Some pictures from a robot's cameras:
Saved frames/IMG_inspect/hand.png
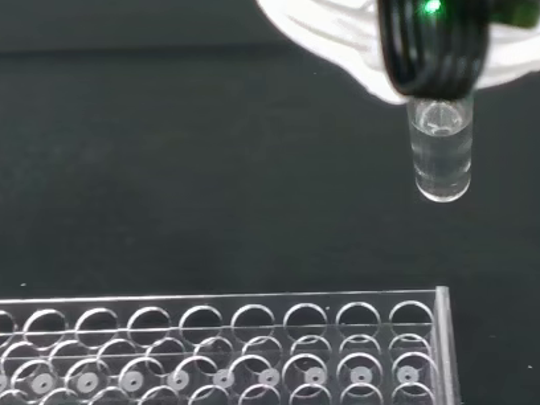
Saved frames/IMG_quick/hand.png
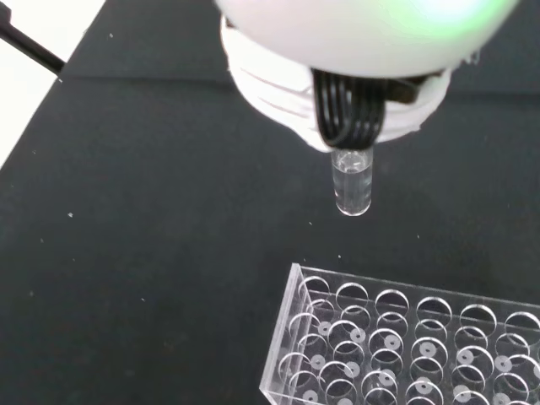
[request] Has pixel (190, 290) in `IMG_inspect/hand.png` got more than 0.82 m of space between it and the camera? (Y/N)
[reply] N.
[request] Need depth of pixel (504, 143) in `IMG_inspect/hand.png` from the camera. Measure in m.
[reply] 0.500 m.
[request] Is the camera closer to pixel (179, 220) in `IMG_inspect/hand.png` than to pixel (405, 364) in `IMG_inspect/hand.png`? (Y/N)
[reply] N.
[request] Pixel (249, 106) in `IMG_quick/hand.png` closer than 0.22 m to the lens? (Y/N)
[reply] N.
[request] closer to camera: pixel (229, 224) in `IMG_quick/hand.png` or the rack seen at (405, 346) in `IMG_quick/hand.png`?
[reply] The rack seen at (405, 346) in `IMG_quick/hand.png`.
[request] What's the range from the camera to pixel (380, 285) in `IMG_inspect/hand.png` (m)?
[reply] 0.455 m.
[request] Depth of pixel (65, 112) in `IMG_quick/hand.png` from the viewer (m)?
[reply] 0.566 m.
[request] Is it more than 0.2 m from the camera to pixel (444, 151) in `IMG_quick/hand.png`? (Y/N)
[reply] Y.
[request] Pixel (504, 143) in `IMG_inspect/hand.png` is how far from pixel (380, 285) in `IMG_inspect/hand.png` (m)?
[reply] 0.127 m.
